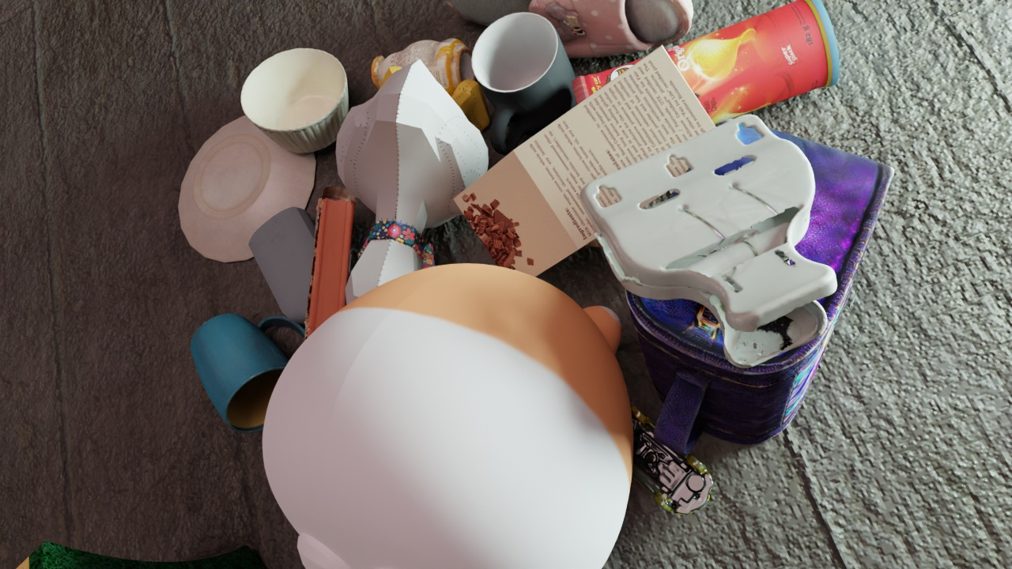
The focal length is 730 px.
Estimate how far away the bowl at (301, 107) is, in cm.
79.9
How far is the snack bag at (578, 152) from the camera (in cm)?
60.1
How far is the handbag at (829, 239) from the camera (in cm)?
52.8
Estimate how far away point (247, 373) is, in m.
0.692
